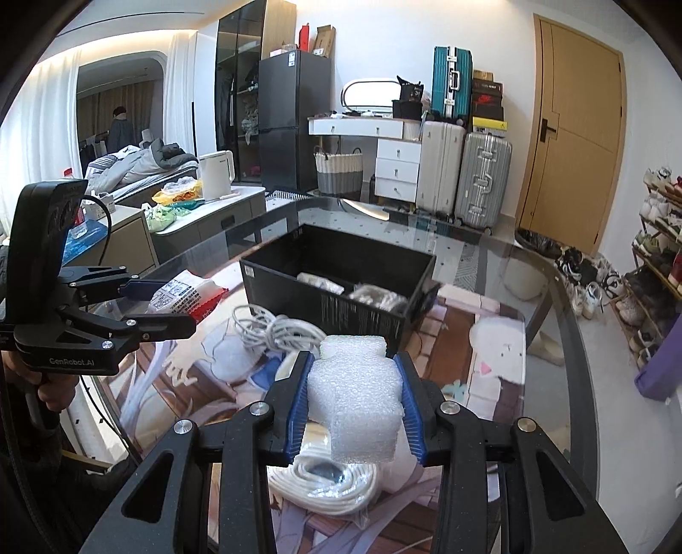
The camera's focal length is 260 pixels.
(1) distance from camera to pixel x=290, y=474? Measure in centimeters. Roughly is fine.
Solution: The depth is 14 cm.
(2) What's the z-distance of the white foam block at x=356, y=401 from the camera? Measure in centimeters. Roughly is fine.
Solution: The depth is 9 cm.
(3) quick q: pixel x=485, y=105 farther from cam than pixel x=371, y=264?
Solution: Yes
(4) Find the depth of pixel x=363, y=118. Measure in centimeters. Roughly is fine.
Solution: It's 166 cm away.
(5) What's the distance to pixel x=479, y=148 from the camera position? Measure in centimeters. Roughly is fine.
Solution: I'd say 140 cm.
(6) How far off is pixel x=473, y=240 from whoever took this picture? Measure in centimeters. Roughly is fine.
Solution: I'd say 55 cm.
